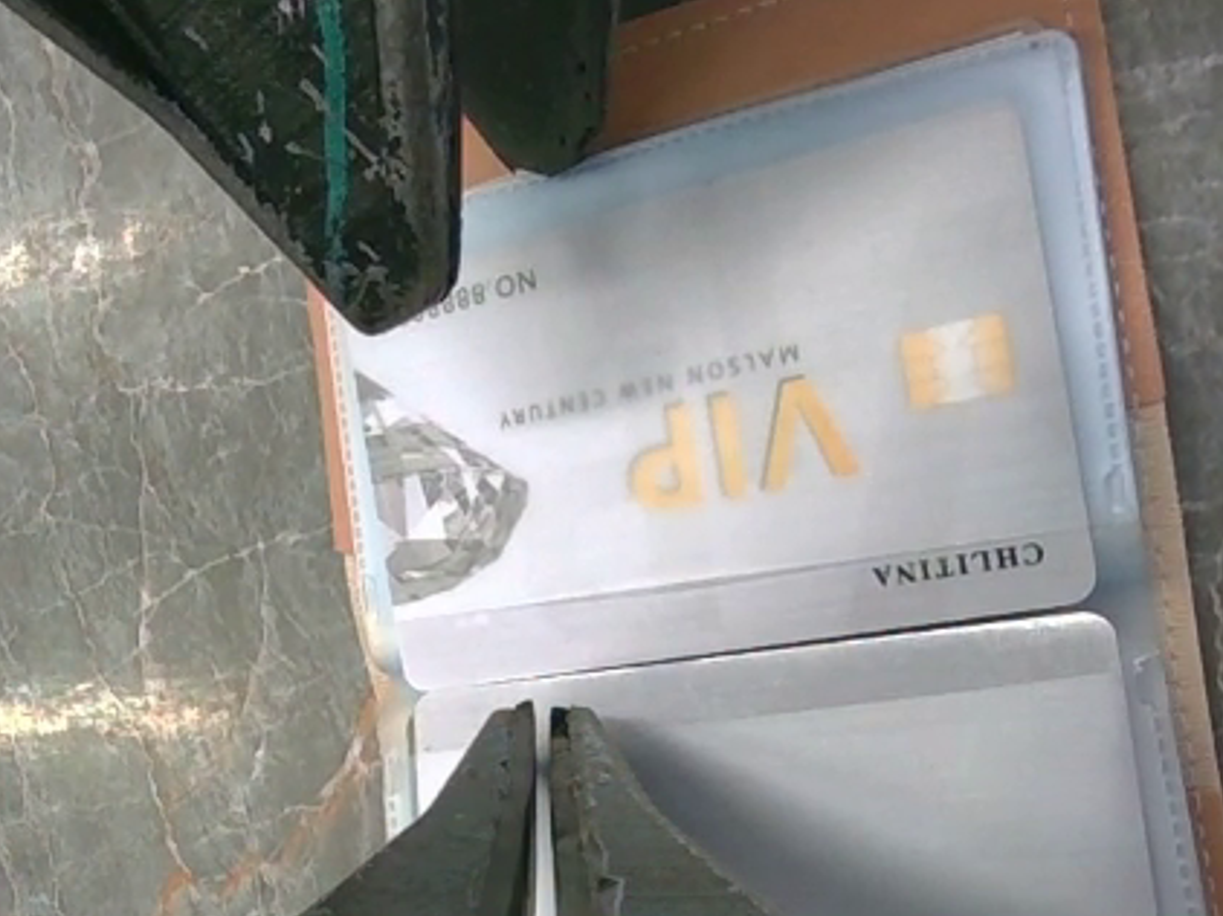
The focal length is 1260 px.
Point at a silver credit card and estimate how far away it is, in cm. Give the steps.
Pixel: (720, 421)
Edges: (358, 431), (1059, 339)
Apparent size = sqrt((1059 - 358)**2 + (431 - 339)**2) = 707 px
Real size ~ 8.5 cm
Distance from the camera = focal length * real size / apparent size = 1260 * 8.5 / 707 = 15.1 cm
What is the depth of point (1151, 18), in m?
0.13
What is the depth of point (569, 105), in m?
0.14
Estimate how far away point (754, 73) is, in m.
0.15
